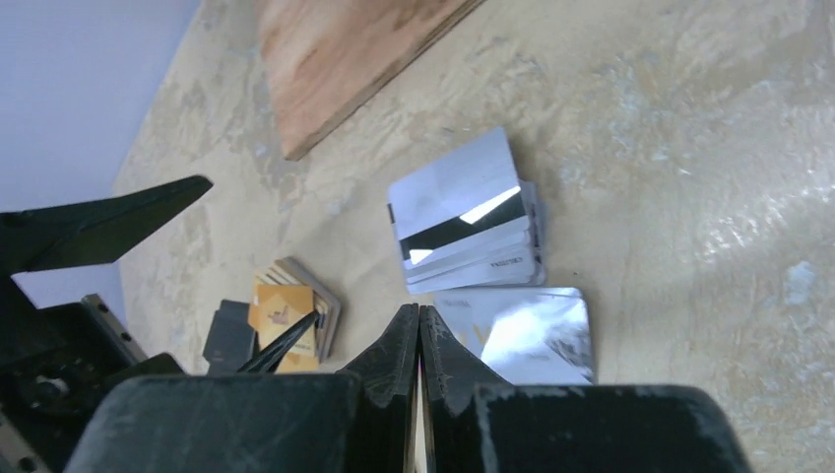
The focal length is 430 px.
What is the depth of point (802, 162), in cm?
15.3
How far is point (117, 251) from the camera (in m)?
0.227
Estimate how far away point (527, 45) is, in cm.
22.5
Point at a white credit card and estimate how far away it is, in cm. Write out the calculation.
Pixel: (456, 202)
Edge pixels: (440, 159), (470, 248)
Apparent size = √((470 − 440)² + (248 − 159)²) = 94 px
Real size ≈ 5.2 cm
Distance from the camera = focal length × real size / apparent size = 430 × 5.2 / 94 = 23.8 cm
